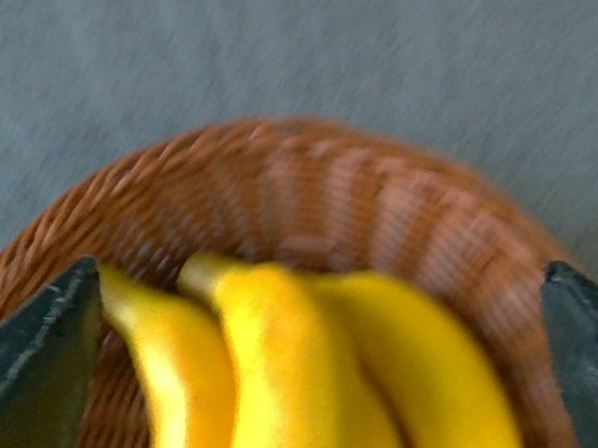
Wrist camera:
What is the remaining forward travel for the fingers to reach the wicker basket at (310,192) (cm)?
15.0
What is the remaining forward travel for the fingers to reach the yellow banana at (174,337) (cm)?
9.1
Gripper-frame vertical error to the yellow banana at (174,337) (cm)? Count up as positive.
-11.3
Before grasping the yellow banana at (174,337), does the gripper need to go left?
yes
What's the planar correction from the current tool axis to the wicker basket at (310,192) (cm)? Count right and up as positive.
0.9, -8.9
